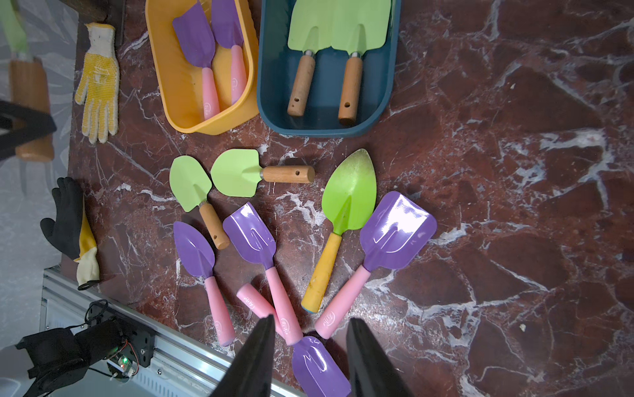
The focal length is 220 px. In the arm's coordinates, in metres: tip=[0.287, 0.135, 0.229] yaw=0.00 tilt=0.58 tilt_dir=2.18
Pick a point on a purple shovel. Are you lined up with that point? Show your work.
Purple shovel: pixel (399, 228)
Going straight down, the gripper lands at: (368, 242)
Offset right in the picture: about 0.038 m
Offset up in the picture: about 0.020 m
Picture right, in the arm's axes = (cos(yaw), sin(yaw)) = (cos(0.00), sin(0.00)) = (1.000, 0.000)
Picture up, in the arm's axes = (-sin(yaw), cos(yaw)) = (0.000, 1.000)
Move = offset right * picture right + offset up * picture up = 0.038 * (1.000, 0.000) + 0.020 * (0.000, 1.000) = (0.038, 0.020) m
New position = tip + move = (0.287, 0.135) + (0.038, 0.020) = (0.325, 0.155) m
Distance to move = sqrt(0.038^2 + 0.020^2) = 0.043 m
Lined up (within 0.02 m)? 0.043 >= 0.02, so no
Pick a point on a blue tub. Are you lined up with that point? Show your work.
Blue tub: pixel (278, 62)
Going straight down, the gripper lands at: (368, 242)
Offset right in the picture: about -0.124 m
Offset up in the picture: about 0.234 m
Picture right, in the arm's axes = (cos(yaw), sin(yaw)) = (cos(0.00), sin(0.00)) = (1.000, 0.000)
Picture up, in the arm's axes = (-sin(yaw), cos(yaw)) = (0.000, 1.000)
Move = offset right * picture right + offset up * picture up = -0.124 * (1.000, 0.000) + 0.234 * (0.000, 1.000) = (-0.124, 0.234) m
New position = tip + move = (0.287, 0.135) + (-0.124, 0.234) = (0.163, 0.369) m
Distance to move = sqrt((-0.124)^2 + 0.234^2) = 0.265 m
Lined up (within 0.02 m)? 0.265 >= 0.02, so no
